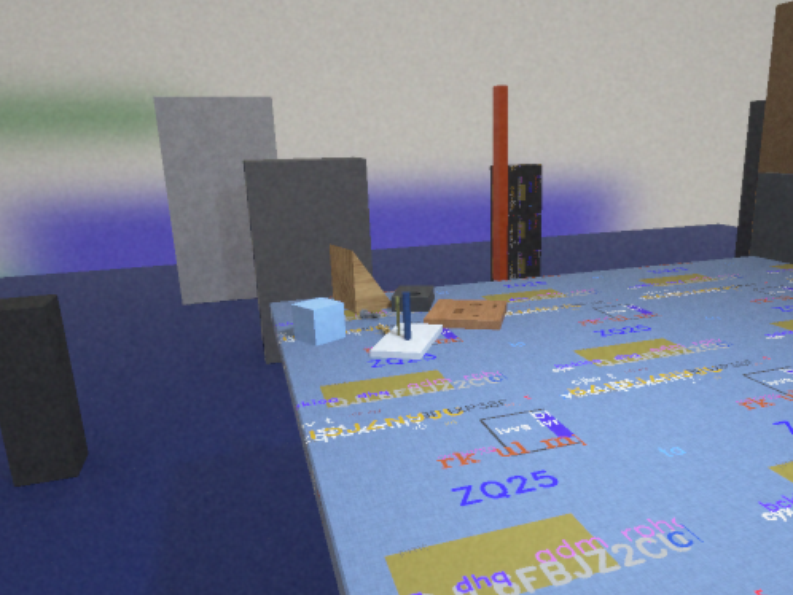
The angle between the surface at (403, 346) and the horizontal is 4 deg.
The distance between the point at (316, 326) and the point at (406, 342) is 0.127 m.
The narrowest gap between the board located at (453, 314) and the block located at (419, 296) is 0.011 m.
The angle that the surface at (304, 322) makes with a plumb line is 0 deg.
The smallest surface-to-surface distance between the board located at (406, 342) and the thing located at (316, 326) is 0.063 m.
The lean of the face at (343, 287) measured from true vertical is 0 deg.
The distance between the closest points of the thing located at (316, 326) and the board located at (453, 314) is 0.115 m.
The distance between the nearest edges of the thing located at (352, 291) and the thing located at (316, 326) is 0.096 m.
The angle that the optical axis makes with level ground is 14 deg.
